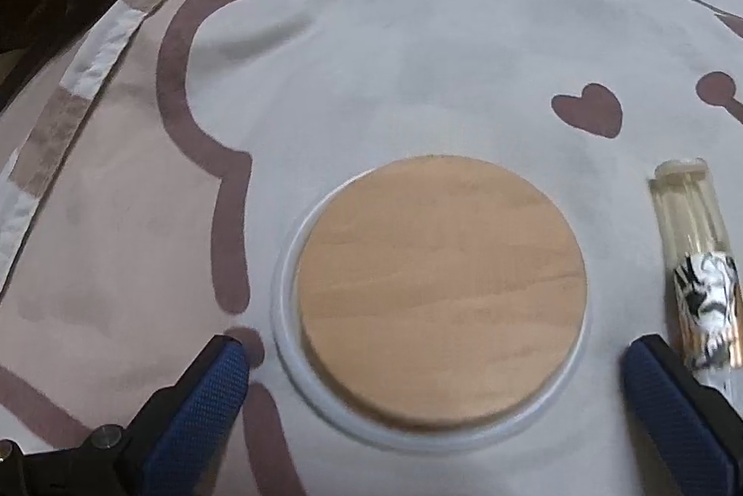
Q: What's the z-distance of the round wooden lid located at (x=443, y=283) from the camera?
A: 95 mm
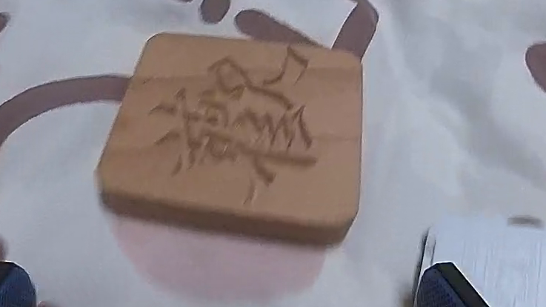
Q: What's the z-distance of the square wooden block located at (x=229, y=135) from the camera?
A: 133 mm
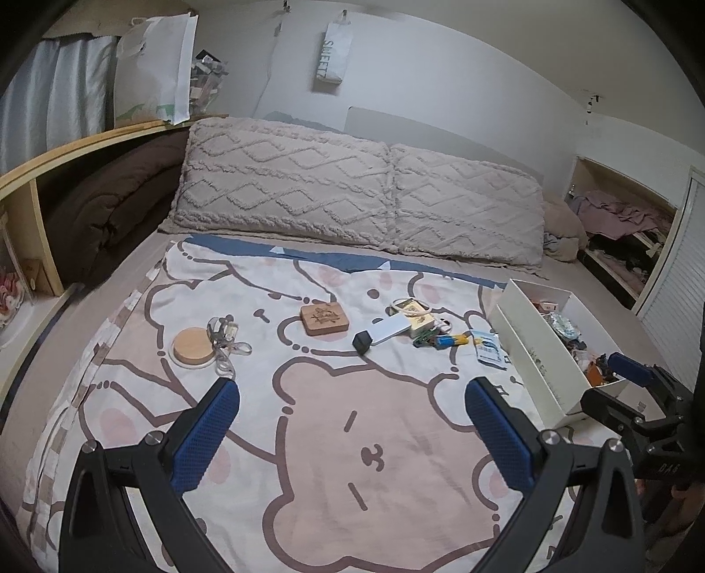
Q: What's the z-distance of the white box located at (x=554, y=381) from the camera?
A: 354 mm
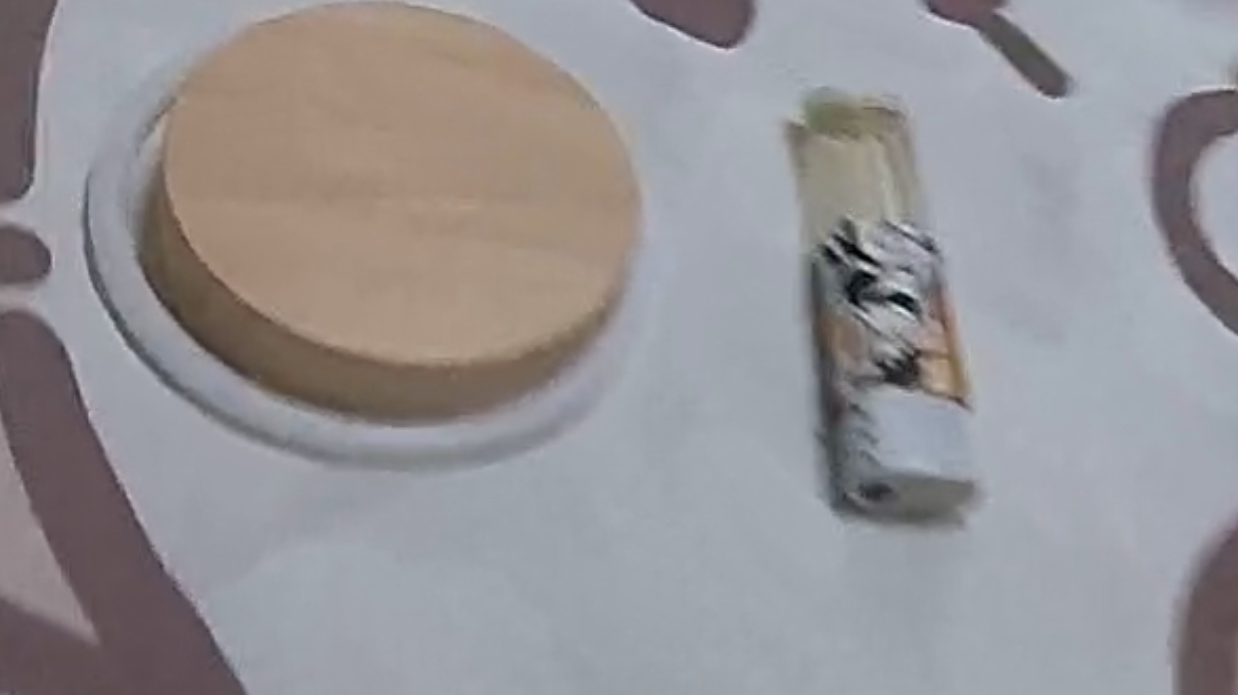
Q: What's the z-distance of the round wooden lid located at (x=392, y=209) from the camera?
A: 170 mm
